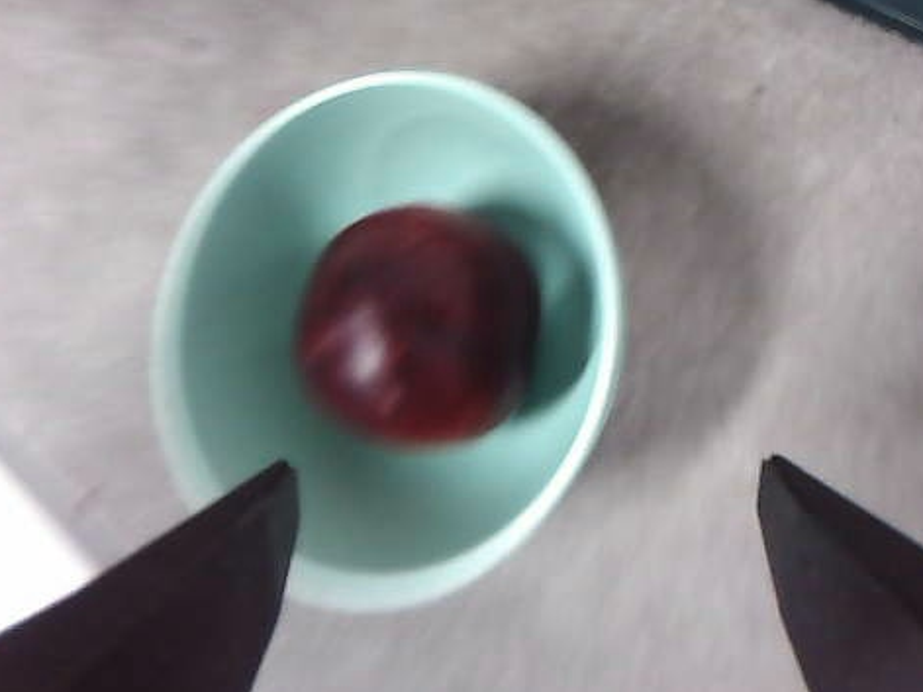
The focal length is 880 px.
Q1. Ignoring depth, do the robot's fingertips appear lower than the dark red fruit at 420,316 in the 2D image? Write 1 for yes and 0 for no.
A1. 1.

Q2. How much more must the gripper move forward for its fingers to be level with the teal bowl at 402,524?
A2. 7.5 centimeters.

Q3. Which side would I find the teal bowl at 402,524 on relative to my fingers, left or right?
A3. Left.

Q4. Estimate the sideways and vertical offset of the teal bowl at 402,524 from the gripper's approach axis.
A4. Left 3.1 centimeters / down 6.3 centimeters.

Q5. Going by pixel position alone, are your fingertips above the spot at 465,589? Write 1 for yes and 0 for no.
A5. 1.

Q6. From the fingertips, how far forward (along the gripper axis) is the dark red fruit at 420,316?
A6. 7.9 centimeters.

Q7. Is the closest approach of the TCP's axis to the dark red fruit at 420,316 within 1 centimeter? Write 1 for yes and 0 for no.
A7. 0

